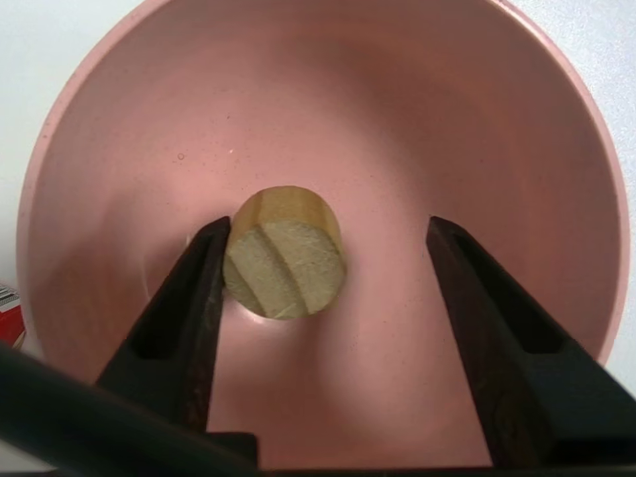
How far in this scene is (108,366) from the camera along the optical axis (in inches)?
3.09

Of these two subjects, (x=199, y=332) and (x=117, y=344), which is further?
(x=117, y=344)

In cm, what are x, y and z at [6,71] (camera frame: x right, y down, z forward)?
(-12.4, -6.7, 16.3)

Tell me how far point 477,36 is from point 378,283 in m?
0.093

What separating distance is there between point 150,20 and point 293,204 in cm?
5.9

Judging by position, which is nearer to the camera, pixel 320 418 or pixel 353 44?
pixel 353 44

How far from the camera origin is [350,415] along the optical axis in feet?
0.493

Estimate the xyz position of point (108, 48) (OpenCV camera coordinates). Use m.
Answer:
(-0.048, -0.044, 0.095)

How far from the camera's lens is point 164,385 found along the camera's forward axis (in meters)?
0.075

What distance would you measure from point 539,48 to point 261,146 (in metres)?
0.094

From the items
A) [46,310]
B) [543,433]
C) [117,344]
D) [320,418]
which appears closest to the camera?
[543,433]

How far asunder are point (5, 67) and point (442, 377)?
0.668 ft

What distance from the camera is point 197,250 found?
0.117 m

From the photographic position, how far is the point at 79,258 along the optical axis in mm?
115

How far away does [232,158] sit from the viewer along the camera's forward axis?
15.8 cm

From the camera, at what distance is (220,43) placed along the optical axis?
0.391ft

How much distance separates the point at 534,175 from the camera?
4.94 inches

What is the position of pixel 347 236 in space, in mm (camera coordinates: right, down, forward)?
(11, -1, 172)

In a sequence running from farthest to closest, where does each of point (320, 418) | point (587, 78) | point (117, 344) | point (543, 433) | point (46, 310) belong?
1. point (587, 78)
2. point (320, 418)
3. point (117, 344)
4. point (46, 310)
5. point (543, 433)

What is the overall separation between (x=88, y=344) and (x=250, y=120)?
0.090 metres

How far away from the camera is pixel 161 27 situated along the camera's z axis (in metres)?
0.102

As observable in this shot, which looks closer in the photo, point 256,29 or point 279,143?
point 256,29

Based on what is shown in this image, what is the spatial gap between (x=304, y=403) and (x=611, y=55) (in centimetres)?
18.8
